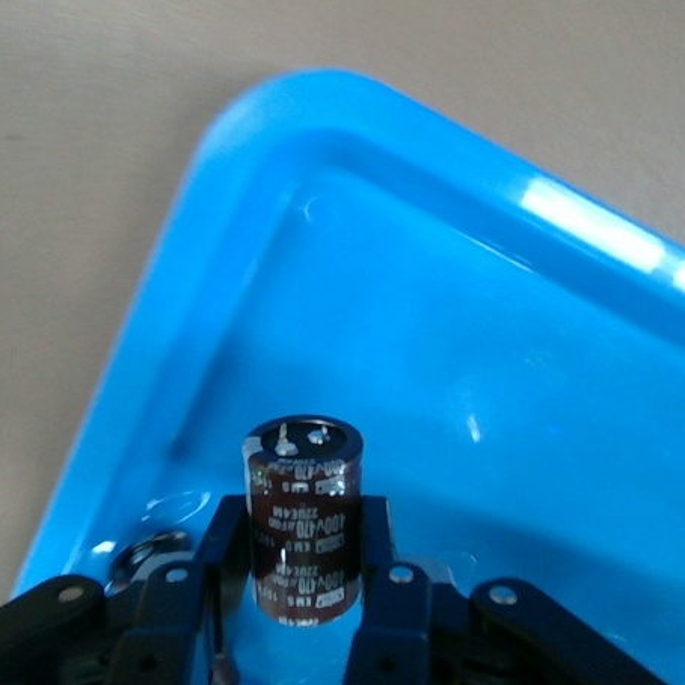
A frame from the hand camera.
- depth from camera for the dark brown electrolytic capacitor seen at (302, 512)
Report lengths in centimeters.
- 13.8 centimeters.
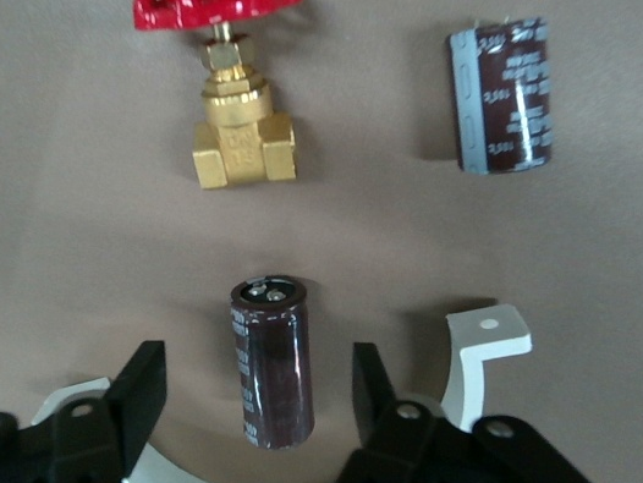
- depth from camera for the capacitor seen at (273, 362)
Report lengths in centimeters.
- 17.6 centimeters.
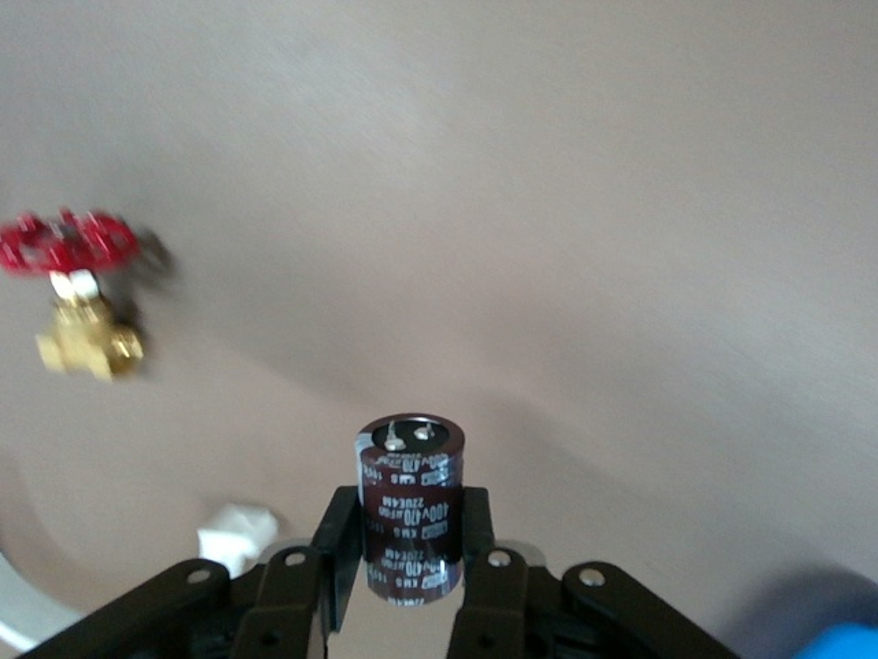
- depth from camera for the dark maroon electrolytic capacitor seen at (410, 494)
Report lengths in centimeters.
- 13.6 centimeters.
